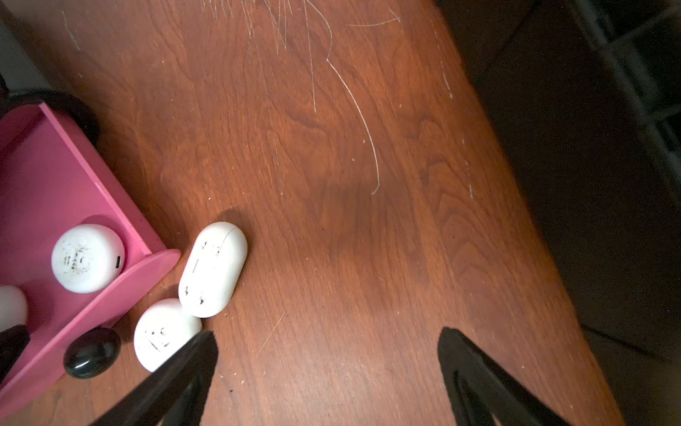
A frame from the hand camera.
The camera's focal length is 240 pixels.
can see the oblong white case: Yes.
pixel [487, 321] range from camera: 17 cm.
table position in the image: [368, 220]
